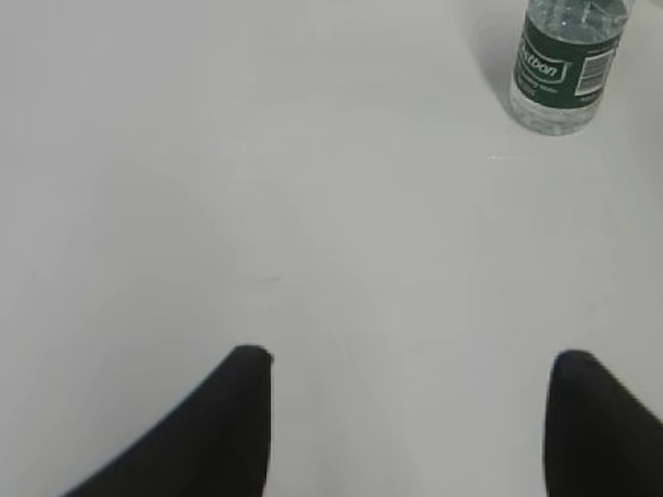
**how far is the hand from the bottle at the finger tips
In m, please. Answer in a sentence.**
The fingertips are 0.321 meters from the bottle.

